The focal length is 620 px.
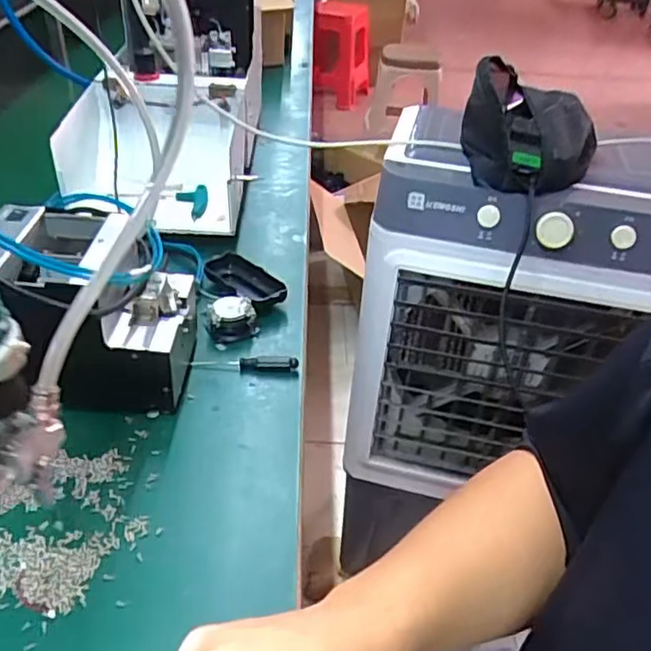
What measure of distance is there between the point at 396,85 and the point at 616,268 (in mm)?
2204

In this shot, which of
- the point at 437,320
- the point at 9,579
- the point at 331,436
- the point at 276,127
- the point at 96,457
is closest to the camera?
the point at 9,579

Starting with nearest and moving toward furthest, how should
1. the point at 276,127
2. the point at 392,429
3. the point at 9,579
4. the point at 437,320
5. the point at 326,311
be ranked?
the point at 9,579 < the point at 437,320 < the point at 392,429 < the point at 276,127 < the point at 326,311

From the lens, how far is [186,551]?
48.7 centimetres

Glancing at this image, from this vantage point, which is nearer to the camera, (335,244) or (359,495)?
(359,495)

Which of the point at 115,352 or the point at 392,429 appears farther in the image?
the point at 392,429

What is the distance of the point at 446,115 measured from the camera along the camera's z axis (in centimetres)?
85.8

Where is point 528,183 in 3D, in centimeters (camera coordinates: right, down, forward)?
(22.5, -15.7, 69.4)

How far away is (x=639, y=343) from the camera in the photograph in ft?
1.13

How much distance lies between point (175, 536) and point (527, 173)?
1.721ft

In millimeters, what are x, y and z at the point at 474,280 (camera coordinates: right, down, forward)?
(179, -54, 751)

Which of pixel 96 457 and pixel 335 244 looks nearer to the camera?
pixel 96 457

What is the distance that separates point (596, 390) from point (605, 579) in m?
0.12

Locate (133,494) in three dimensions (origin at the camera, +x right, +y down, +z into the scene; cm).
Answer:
(-16.0, 14.1, 52.0)

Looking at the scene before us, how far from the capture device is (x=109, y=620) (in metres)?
0.44

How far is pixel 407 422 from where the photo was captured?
93.3cm

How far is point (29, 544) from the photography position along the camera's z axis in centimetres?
47.5

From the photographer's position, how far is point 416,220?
28.78 inches

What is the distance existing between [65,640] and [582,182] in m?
0.68

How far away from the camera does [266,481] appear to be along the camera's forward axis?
1.784 feet

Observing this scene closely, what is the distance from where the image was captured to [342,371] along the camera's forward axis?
5.680 feet

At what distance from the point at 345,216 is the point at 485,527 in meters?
1.64

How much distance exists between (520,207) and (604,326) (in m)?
0.21
